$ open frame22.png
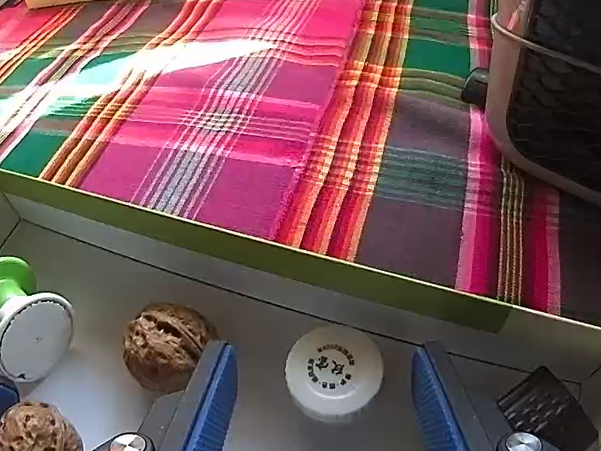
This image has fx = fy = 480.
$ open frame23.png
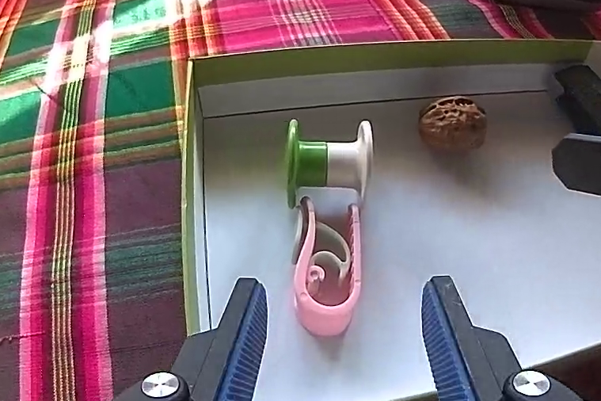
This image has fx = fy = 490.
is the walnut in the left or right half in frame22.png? left
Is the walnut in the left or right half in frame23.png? right
